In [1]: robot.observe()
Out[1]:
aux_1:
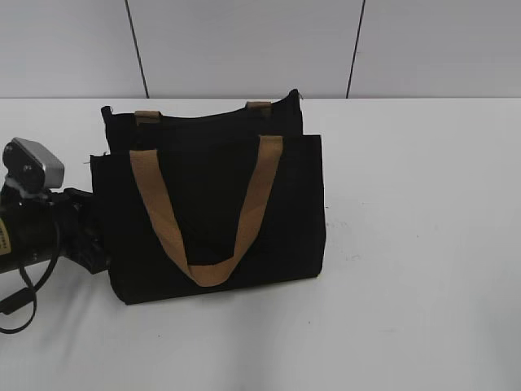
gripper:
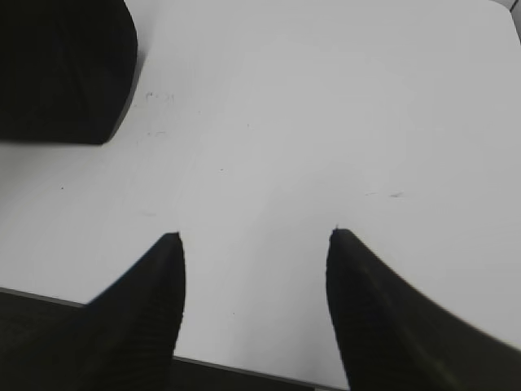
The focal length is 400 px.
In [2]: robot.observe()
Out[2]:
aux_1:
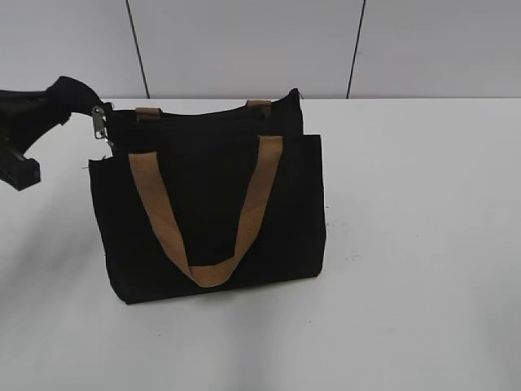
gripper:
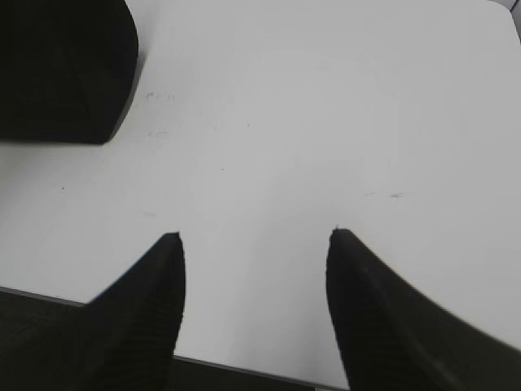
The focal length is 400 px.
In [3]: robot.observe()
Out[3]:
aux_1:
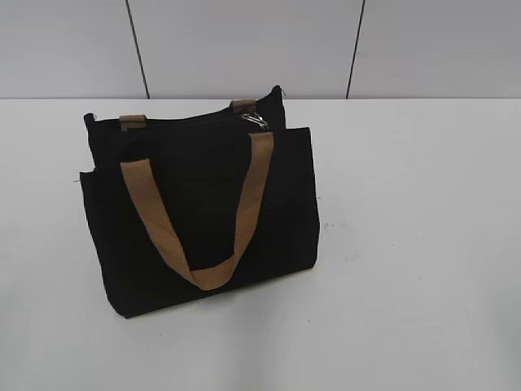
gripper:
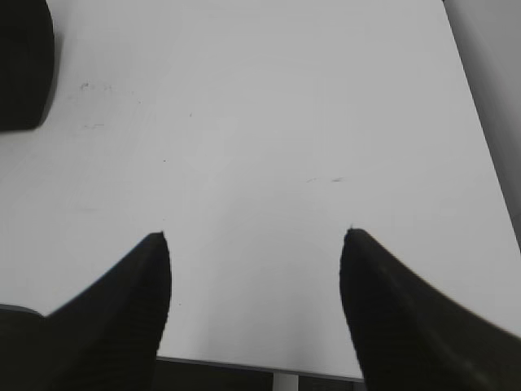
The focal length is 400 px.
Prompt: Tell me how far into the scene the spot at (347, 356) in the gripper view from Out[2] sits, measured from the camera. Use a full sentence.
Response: Looking through the camera, the spot at (347, 356) in the gripper view from Out[2] is about 10.4 cm away.

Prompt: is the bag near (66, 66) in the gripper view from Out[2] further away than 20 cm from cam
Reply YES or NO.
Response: YES

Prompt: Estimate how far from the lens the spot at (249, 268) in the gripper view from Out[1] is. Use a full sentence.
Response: Looking through the camera, the spot at (249, 268) in the gripper view from Out[1] is about 32.4 cm away.

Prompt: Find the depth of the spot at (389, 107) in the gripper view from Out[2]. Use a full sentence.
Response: The spot at (389, 107) in the gripper view from Out[2] has a depth from the camera of 40.9 cm.

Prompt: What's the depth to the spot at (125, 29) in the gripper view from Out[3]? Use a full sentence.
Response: From where the picture was taken, the spot at (125, 29) in the gripper view from Out[3] is about 44.0 cm away.

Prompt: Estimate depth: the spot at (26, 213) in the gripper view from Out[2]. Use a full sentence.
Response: Seen from the camera, the spot at (26, 213) in the gripper view from Out[2] lies at a depth of 34.0 cm.

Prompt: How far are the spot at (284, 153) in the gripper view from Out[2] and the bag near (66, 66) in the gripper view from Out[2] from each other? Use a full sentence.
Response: Measured point to point, the spot at (284, 153) in the gripper view from Out[2] and the bag near (66, 66) in the gripper view from Out[2] are 19.6 cm apart.

